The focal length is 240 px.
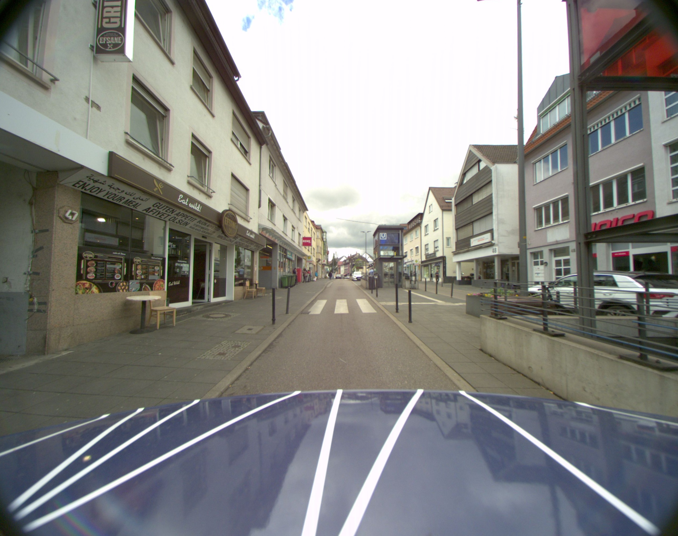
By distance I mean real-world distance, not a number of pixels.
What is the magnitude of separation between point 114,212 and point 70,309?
2.06 metres

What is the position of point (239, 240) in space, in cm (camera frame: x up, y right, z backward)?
(128, -426, -1006)

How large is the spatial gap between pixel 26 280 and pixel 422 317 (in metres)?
8.79

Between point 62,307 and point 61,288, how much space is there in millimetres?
317

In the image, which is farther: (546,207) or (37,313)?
(546,207)

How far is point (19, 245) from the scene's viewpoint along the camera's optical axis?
3.79m

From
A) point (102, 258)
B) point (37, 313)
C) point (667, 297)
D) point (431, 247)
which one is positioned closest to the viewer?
point (37, 313)

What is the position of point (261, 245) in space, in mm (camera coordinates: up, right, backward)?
(1285, -4091, -12422)

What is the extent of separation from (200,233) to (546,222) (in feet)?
61.9

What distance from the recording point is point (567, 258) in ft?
44.2

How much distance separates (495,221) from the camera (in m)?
19.7

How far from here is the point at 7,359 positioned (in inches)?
146

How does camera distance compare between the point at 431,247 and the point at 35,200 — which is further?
the point at 431,247

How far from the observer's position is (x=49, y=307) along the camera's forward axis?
385 cm

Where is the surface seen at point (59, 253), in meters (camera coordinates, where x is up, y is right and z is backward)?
(0.28, -4.69, -3.97)

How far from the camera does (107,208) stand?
4.79 metres

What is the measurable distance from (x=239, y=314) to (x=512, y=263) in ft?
76.3

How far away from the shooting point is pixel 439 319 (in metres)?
7.55

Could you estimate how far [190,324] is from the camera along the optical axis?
6682 millimetres

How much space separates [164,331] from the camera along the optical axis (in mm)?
5859

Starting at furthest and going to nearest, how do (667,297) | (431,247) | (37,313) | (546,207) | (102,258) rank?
(431,247) → (546,207) → (667,297) → (102,258) → (37,313)

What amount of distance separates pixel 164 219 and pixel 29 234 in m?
2.41

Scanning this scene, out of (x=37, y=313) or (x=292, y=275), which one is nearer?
(x=37, y=313)
